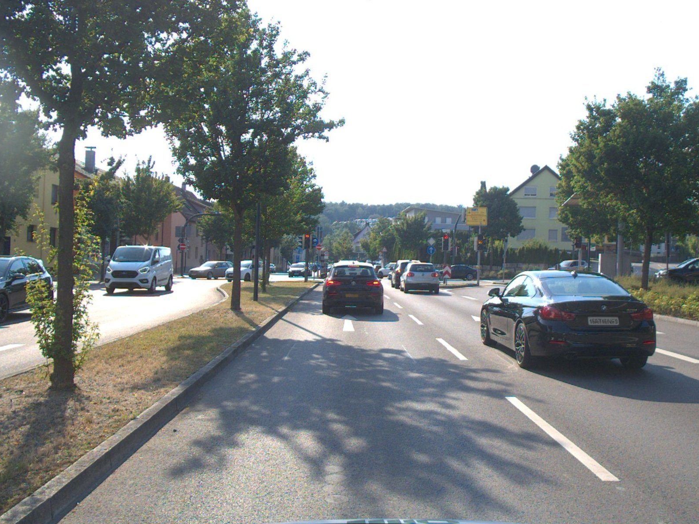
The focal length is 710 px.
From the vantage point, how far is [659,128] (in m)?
23.5

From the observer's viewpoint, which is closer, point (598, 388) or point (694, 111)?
point (598, 388)

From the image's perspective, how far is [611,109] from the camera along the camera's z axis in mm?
25838

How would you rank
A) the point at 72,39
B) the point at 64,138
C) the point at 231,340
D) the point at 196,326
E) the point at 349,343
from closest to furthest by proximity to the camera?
the point at 72,39 → the point at 64,138 → the point at 231,340 → the point at 349,343 → the point at 196,326

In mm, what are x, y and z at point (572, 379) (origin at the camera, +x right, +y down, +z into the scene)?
(2908, 1468, 9161)

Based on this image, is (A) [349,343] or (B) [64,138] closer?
(B) [64,138]

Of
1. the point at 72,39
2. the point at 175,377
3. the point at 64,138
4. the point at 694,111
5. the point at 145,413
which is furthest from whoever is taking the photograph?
the point at 694,111

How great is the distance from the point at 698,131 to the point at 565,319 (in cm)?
1902

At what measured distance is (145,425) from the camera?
6189mm

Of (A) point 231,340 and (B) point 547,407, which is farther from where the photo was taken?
(A) point 231,340

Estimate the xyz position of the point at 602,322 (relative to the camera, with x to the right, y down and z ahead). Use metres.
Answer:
(3.35, 0.77, 9.26)

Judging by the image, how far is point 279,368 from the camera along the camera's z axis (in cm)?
1004

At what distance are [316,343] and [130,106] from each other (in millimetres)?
6467

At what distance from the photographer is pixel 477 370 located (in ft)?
32.8

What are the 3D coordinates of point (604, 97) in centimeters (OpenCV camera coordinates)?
(969, -595, 2652)

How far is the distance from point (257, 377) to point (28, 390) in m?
2.82

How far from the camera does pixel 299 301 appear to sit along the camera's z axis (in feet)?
81.7

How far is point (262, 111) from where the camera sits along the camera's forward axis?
17.8m

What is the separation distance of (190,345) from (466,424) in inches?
227

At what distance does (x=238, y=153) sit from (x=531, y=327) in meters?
9.39

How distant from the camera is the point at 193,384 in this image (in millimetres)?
7900

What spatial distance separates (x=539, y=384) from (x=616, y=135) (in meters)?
17.9

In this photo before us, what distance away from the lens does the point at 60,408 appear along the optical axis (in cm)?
651
